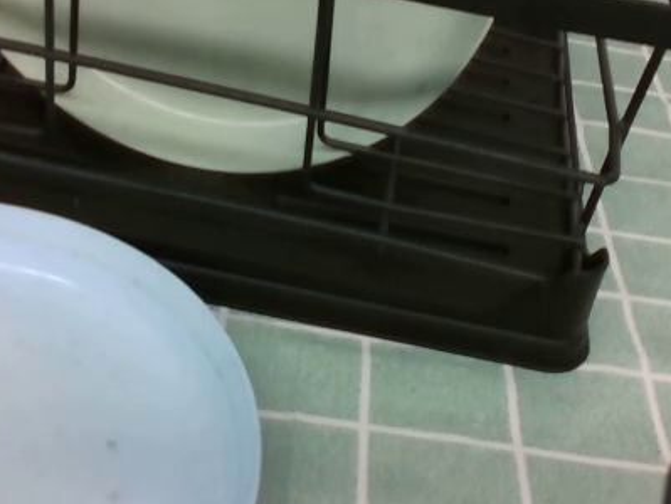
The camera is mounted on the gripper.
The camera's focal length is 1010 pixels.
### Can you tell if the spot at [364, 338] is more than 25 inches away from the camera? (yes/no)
no

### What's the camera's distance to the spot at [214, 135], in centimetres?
~36.6 centimetres

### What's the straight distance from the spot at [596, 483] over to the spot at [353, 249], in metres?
~0.109 metres

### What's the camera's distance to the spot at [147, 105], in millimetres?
~365 millimetres

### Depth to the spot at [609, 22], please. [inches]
~9.8 inches

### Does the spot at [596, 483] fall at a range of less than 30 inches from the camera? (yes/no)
yes

